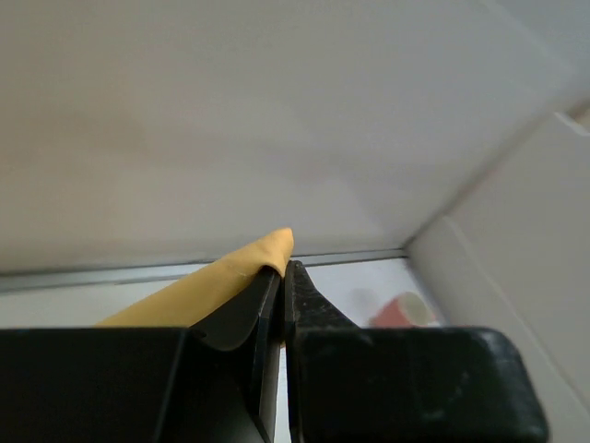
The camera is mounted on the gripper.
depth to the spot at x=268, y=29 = 35.9 cm
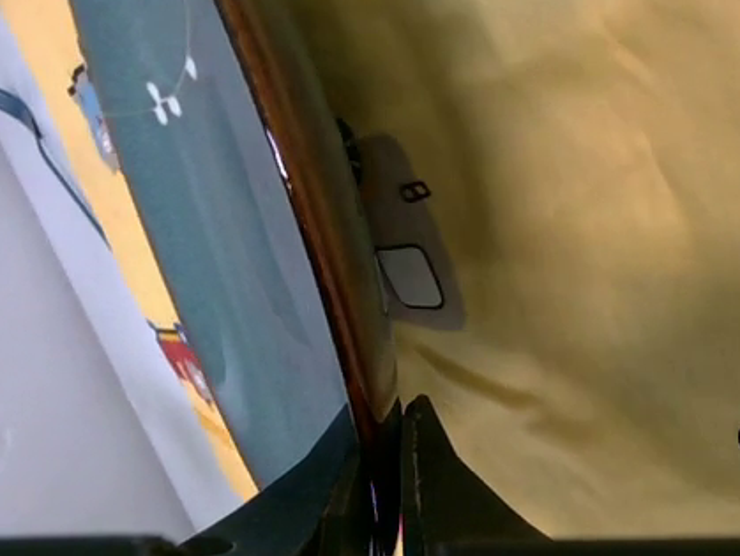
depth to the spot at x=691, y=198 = 10.4 cm
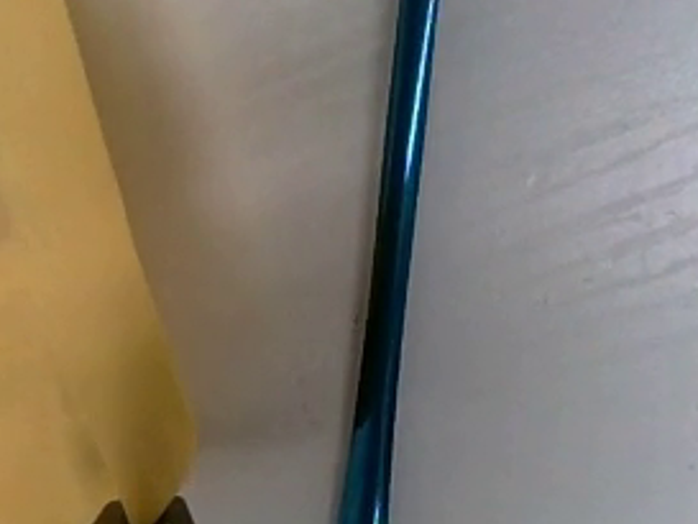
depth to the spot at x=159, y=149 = 13.6 cm
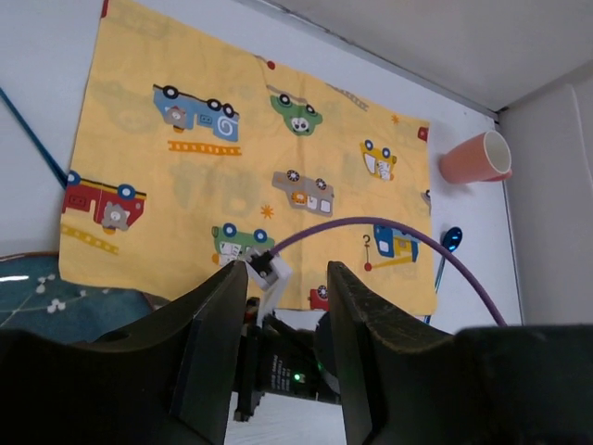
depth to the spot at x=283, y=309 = 47.1 cm
